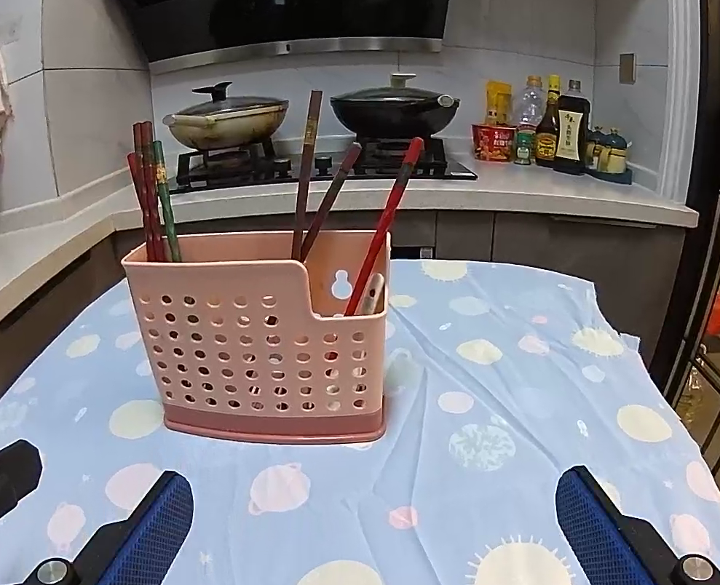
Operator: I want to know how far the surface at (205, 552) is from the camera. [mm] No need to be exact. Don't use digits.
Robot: two hundred thirty-three millimetres
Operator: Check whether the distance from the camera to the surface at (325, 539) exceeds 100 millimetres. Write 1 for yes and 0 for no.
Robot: 1
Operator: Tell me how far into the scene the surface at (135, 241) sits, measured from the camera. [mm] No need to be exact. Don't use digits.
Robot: eight hundred seventy-six millimetres
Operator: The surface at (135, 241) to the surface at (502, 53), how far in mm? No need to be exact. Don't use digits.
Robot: one thousand one hundred eighty-three millimetres
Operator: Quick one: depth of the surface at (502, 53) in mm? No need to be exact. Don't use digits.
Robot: one thousand two hundred forty-two millimetres
